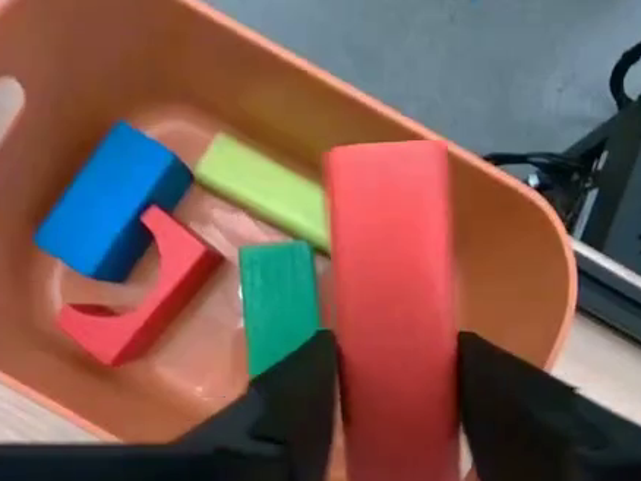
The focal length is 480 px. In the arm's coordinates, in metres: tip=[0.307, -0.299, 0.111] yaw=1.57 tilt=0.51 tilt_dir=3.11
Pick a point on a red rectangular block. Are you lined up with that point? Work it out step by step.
Red rectangular block: at (388, 306)
Spot straight below the gripper: (400, 345)
Offset right in the picture: about -0.004 m
Offset up in the picture: about 0.008 m
Picture right, in the arm's axes = (cos(yaw), sin(yaw)) = (cos(1.57), sin(1.57)) = (0.001, 1.000)
Picture up, in the arm's axes = (-sin(yaw), cos(yaw)) = (-1.000, 0.001)
Move = offset right * picture right + offset up * picture up = -0.004 * (0.001, 1.000) + 0.008 * (-1.000, 0.001) = (-0.008, -0.004) m
New position = tip + move = (0.307, -0.299) + (-0.008, -0.004) = (0.299, -0.303) m
Distance to move = sqrt((-0.008)^2 + (-0.004)^2) = 0.009 m
Lined up (within 0.02 m)? 0.009 < 0.02, so yes
